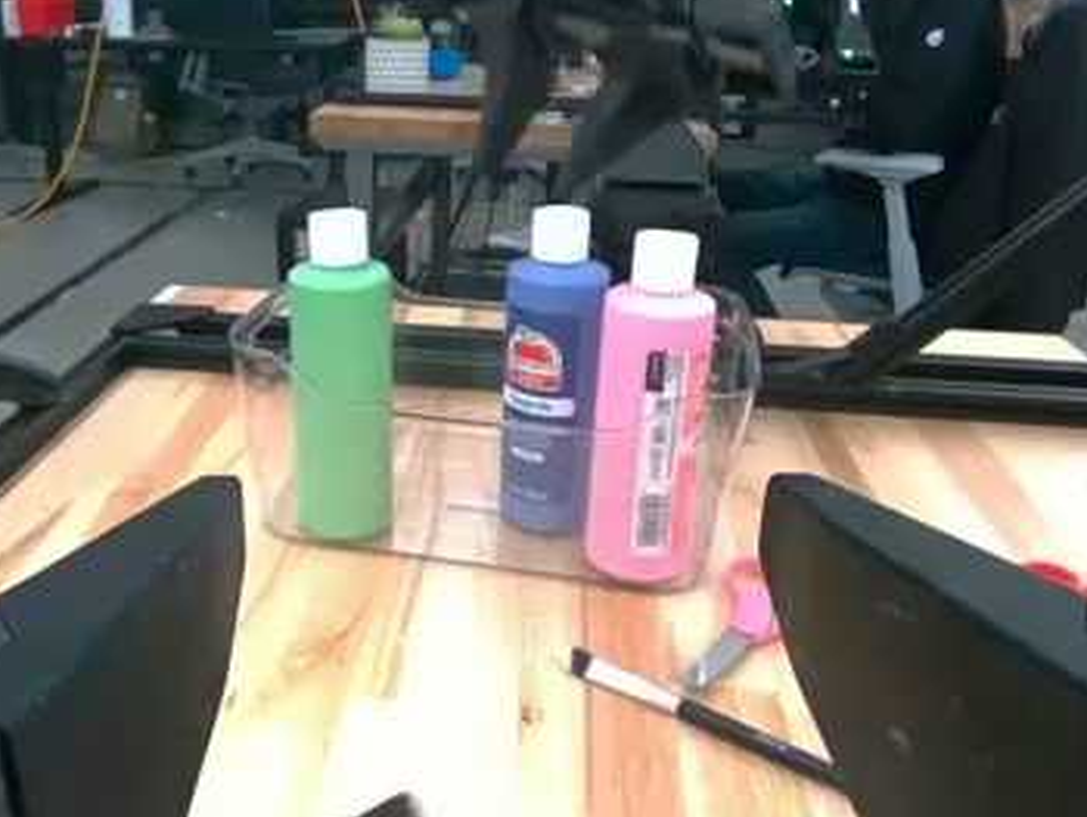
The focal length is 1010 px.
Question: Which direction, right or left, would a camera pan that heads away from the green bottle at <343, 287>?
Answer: Right

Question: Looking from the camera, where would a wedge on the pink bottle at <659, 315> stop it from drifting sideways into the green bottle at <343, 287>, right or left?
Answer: Left

